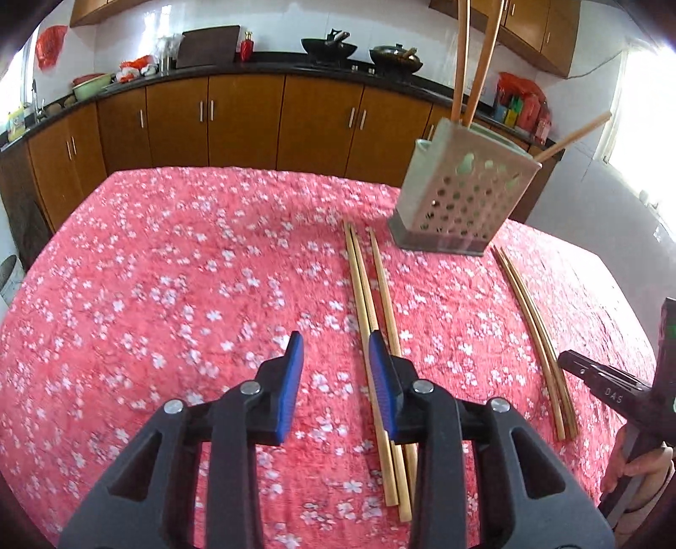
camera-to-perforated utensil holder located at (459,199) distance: 22.8 cm.
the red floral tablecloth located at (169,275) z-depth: 18.9 cm.
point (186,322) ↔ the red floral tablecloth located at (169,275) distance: 5.4 cm.
